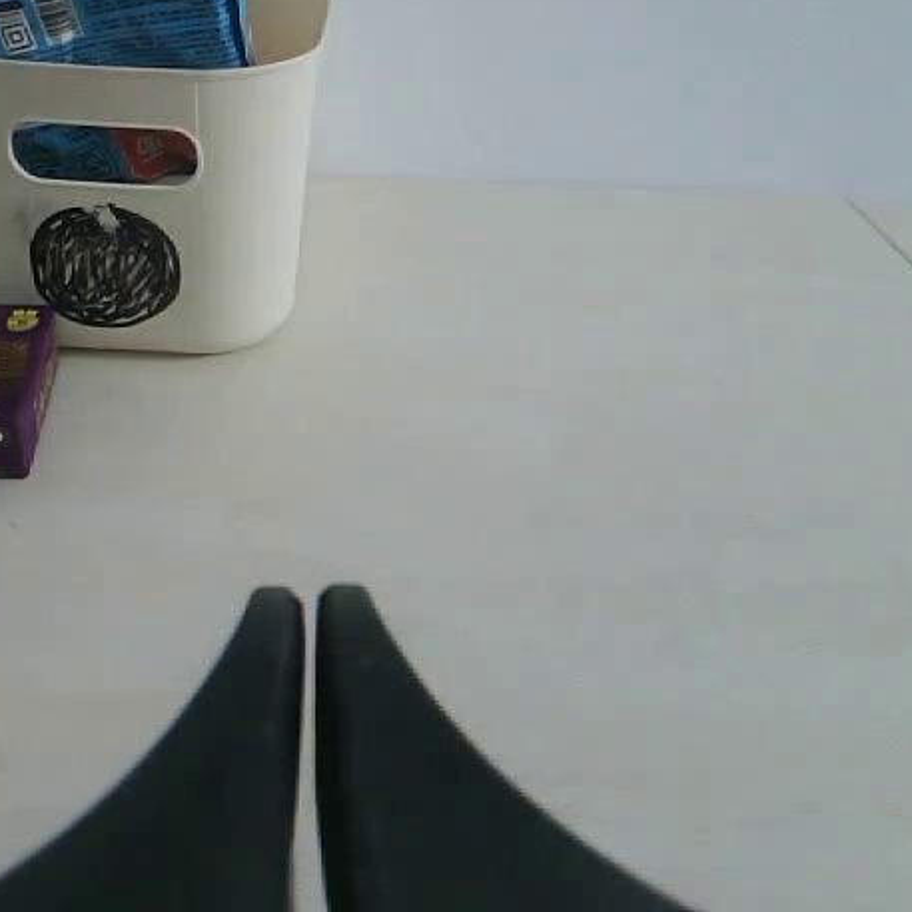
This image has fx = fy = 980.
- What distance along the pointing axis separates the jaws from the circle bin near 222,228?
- I'd say 12.9 in.
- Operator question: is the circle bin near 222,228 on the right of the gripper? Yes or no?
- No.
